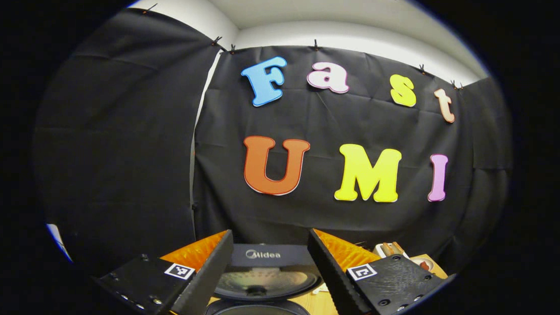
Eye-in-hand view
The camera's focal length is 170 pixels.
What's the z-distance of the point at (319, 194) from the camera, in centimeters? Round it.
66 centimeters
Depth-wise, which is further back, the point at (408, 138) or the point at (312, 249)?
the point at (408, 138)
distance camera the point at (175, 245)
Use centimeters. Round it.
63 centimeters
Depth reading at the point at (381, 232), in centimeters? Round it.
59 centimeters
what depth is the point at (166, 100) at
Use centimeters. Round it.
58 centimeters
